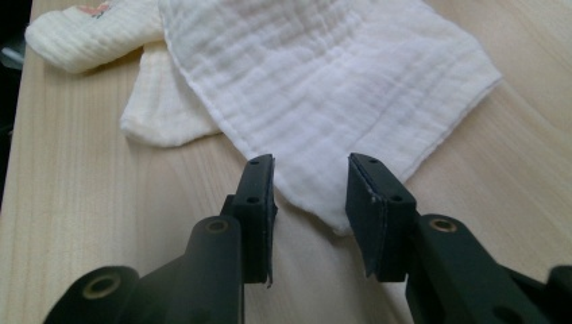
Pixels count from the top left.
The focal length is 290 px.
Along the camera's optical axis, how much farther is the cloth at (x=324, y=81) than the surface at (x=309, y=215), in cm? Answer: 2.6
Depth to the surface at (x=347, y=251), please. Use cm. Answer: 10.4
Say which is nearer to the lens: the surface at (x=316, y=72) or the surface at (x=69, y=27). Answer: surface at (x=316, y=72)
From the camera, how far is the surface at (x=74, y=181), in cm? Answer: 13.1
The surface at (x=20, y=232) closer than 20 cm to the lens? Write 1 for yes and 0 for no. Answer: 1
Are the camera and the surface at (x=418, y=16) more than 7 cm apart? Write 1 for yes and 0 for no. Answer: 1
